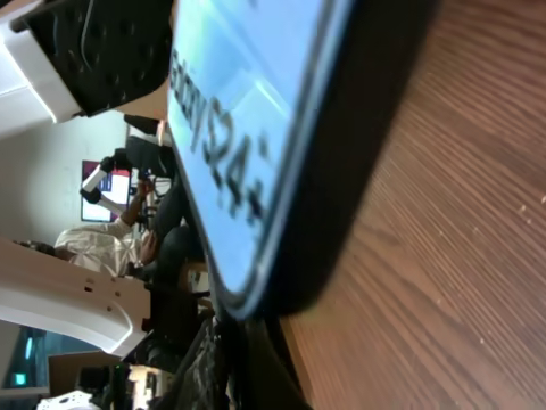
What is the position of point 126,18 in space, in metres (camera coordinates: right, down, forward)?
(-0.071, -0.090, 0.172)

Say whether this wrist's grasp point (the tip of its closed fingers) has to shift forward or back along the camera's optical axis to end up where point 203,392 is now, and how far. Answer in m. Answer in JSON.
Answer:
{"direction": "back", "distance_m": 0.036}

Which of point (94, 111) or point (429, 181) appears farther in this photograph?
point (429, 181)

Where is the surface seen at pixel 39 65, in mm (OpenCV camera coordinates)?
(-121, -72, 180)

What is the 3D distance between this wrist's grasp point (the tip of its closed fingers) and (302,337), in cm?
31.5

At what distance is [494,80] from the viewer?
21.7 cm

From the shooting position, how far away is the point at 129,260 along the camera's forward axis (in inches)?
84.48

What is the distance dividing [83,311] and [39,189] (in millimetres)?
4053

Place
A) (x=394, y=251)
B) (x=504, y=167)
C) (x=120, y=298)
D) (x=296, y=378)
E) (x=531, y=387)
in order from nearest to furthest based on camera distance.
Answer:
(x=531, y=387) → (x=504, y=167) → (x=394, y=251) → (x=120, y=298) → (x=296, y=378)

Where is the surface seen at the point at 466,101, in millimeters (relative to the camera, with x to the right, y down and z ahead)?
(116, -62, 232)

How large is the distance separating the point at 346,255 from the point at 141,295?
0.689 ft

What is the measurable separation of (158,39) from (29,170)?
4.250 metres

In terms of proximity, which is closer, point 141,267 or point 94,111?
point 94,111

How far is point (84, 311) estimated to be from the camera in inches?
12.81

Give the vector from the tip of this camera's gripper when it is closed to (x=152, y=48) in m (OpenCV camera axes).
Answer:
(-0.053, -0.114, 0.088)

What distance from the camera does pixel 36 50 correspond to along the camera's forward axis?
0.176 metres

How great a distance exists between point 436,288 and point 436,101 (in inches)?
4.79

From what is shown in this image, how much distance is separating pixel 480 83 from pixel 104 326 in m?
0.357

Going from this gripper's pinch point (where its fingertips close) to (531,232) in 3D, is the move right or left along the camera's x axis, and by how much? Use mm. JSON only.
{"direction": "right", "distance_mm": 134}

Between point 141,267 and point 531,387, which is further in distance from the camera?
point 141,267

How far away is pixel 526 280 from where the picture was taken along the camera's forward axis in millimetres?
190

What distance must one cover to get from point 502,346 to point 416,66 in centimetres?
18.8

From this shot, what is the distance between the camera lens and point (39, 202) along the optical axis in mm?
3681

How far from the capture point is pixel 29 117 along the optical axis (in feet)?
0.653

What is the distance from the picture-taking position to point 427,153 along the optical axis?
10.10 inches

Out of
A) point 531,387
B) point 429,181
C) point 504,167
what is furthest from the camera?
point 429,181

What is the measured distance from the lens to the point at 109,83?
191 millimetres
